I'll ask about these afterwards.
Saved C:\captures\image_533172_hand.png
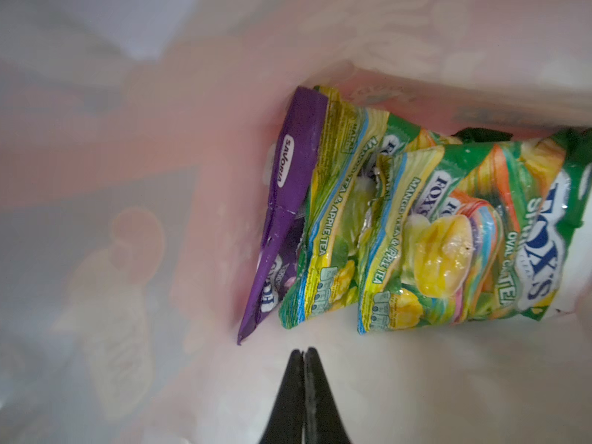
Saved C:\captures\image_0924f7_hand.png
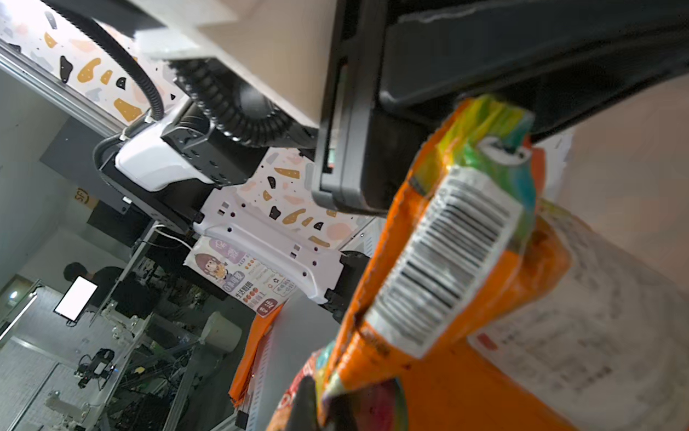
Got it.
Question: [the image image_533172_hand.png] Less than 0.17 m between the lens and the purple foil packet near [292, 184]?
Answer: yes

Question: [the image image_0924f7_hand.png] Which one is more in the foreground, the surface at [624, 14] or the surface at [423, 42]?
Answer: surface at [624, 14]

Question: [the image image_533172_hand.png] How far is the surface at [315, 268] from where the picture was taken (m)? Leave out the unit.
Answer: 0.141

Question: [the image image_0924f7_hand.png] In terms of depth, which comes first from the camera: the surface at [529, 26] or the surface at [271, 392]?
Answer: surface at [529, 26]

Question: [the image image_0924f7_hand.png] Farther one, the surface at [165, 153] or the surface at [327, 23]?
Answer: surface at [165, 153]

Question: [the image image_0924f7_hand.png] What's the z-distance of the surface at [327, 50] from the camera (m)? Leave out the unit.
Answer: 0.109

